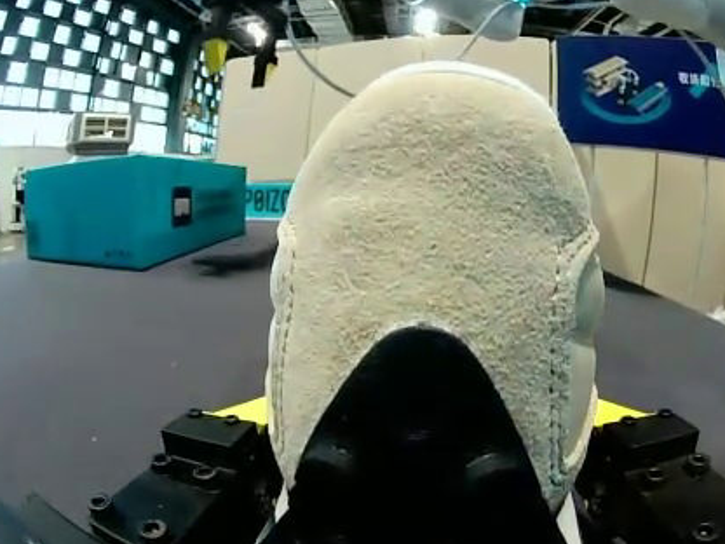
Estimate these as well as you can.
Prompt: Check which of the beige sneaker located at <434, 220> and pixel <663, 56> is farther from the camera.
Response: pixel <663, 56>

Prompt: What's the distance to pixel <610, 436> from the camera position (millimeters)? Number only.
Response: 61

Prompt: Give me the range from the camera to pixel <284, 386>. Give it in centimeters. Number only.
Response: 6.6

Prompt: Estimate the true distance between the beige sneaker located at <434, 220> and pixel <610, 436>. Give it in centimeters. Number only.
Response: 6.1

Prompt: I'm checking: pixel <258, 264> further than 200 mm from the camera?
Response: Yep

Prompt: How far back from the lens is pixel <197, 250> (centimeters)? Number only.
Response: 55.3

